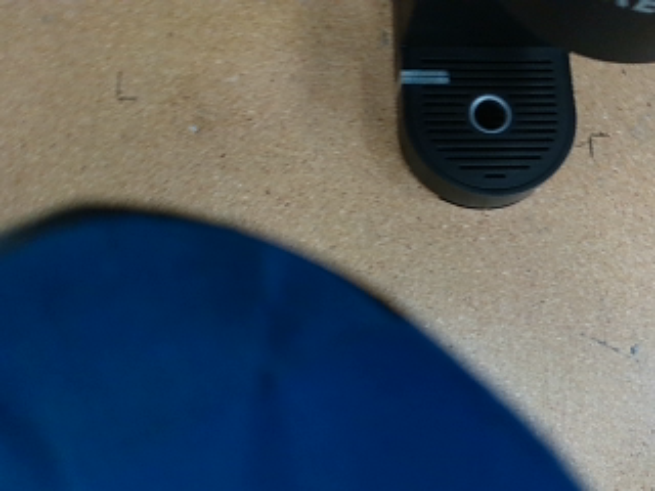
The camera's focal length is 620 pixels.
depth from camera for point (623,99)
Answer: roughly 0.466 m
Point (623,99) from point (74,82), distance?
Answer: roughly 0.395 m
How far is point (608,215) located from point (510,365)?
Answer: roughly 0.129 m
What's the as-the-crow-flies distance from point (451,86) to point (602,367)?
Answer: roughly 0.213 m
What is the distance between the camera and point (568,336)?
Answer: roughly 0.421 m
